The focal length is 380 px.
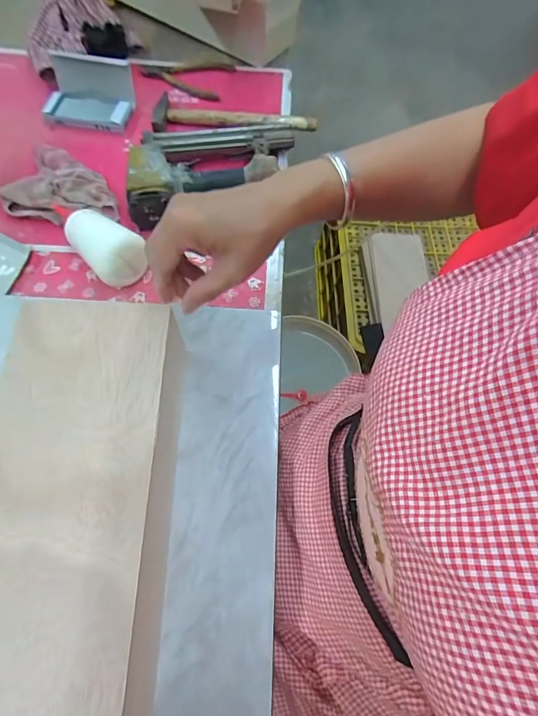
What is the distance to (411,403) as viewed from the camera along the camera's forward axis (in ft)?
0.632

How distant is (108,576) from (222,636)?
126mm

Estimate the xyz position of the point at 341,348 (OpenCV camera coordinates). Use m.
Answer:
(0.162, -0.022, 0.839)

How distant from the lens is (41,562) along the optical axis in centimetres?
24.4

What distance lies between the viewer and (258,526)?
0.344 metres

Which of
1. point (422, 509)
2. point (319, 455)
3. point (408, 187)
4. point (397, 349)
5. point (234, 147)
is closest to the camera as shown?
point (422, 509)

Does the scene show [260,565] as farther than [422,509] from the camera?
Yes

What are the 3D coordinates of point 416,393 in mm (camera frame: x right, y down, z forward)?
(75, 18, 192)

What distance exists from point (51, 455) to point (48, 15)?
0.789 metres

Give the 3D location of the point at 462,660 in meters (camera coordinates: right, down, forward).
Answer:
(0.077, 0.121, 0.150)

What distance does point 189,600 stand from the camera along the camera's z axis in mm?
314

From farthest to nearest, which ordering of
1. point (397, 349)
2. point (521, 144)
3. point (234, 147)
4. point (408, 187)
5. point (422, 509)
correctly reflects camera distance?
point (234, 147) → point (408, 187) → point (521, 144) → point (397, 349) → point (422, 509)

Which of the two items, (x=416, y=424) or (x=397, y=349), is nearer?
(x=416, y=424)

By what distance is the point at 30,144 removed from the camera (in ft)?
1.823

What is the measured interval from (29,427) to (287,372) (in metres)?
0.950

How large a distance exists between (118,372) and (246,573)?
0.671ft

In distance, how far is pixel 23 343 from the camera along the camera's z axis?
0.304m

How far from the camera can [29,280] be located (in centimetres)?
45.9

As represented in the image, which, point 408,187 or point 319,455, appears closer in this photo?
point 408,187

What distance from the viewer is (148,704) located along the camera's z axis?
0.283 metres

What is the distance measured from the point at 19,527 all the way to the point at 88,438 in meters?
0.068

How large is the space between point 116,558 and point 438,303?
25.4 cm

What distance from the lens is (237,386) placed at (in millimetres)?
396
